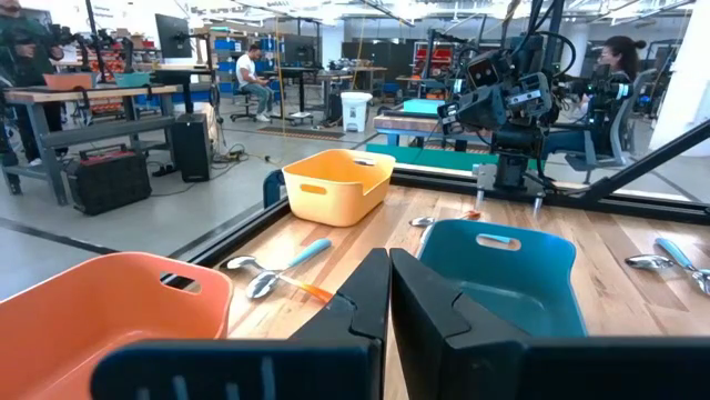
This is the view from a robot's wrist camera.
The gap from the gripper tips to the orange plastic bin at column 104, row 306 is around 12.5 in.
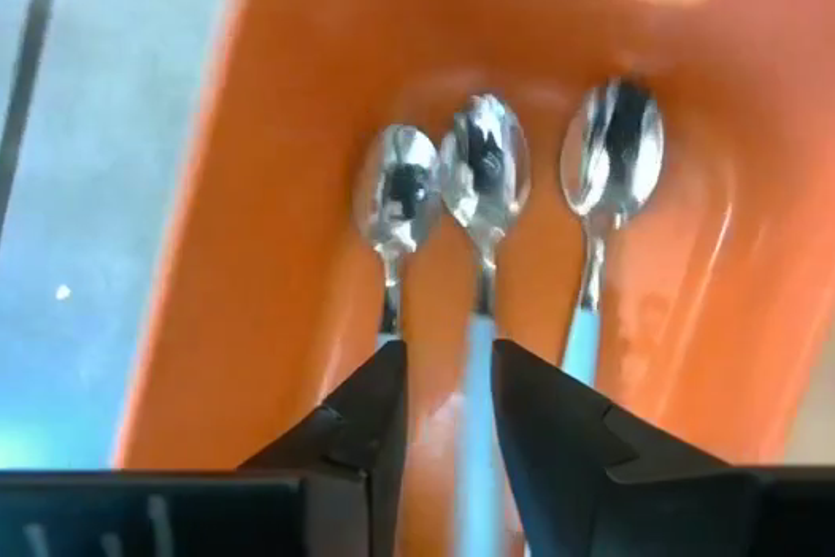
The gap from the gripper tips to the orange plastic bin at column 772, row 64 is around 4.0 in.
